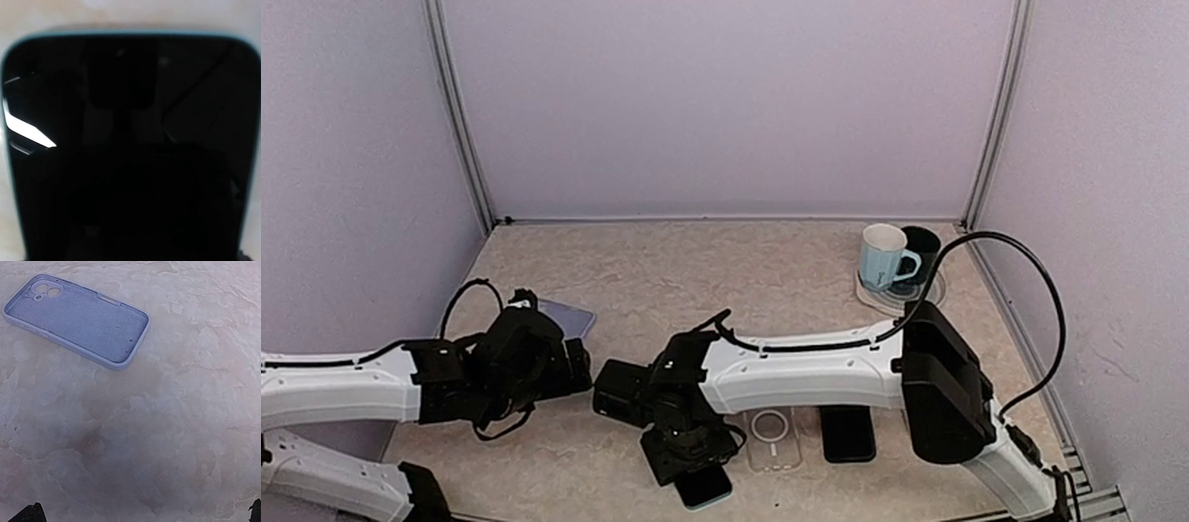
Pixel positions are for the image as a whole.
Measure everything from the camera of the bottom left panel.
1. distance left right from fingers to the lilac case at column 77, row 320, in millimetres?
68 mm left
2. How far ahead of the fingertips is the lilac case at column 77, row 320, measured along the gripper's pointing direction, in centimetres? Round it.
19 cm
